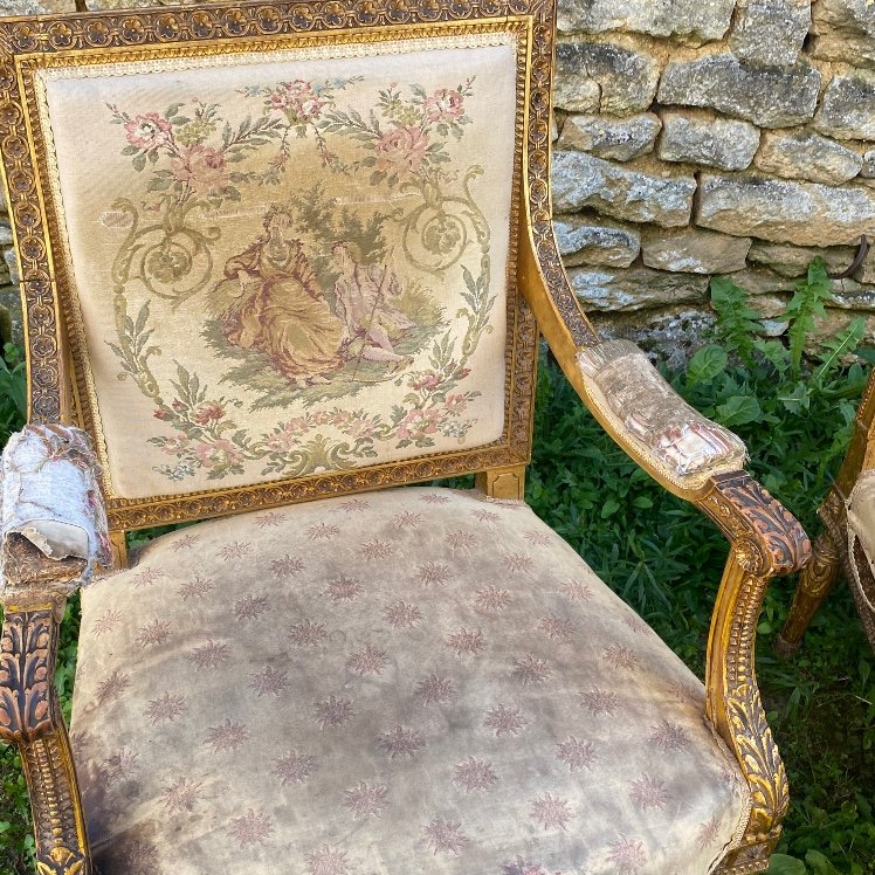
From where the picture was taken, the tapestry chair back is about 45.7 in away.
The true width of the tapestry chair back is 19.4 in.
